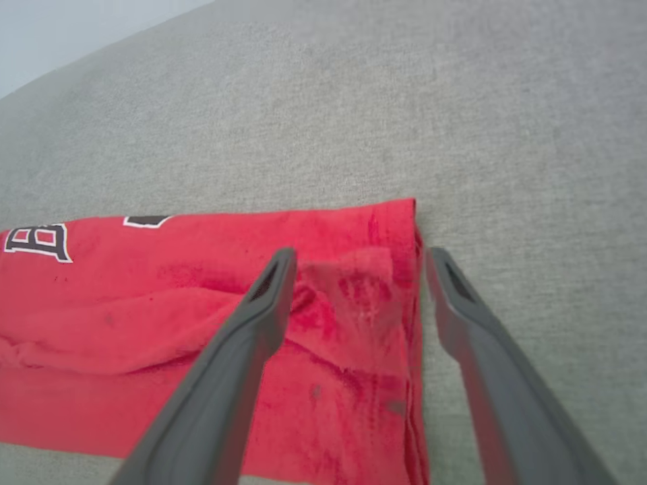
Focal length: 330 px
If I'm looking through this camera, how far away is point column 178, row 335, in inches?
That's 6.8 inches.
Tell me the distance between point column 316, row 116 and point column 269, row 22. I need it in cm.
14.8 centimeters
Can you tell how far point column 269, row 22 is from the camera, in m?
Approximately 0.291 meters.
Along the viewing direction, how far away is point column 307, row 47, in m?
The camera is 0.247 meters from point column 307, row 47.
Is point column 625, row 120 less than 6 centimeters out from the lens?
nope
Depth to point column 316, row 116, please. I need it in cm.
Roughly 20.8 centimeters.
